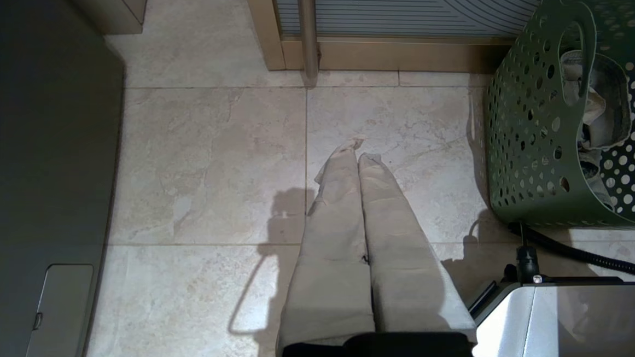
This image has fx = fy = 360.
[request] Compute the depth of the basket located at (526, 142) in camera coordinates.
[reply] 52.6 centimetres, roughly.
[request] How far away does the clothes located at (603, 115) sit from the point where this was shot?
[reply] 68.6 centimetres or so.
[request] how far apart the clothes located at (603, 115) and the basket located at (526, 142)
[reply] They're about 30.4 centimetres apart.
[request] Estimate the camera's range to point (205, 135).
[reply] Maybe 77.1 centimetres.
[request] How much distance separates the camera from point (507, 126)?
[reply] Around 59.7 centimetres.
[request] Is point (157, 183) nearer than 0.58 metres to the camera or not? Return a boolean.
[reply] false
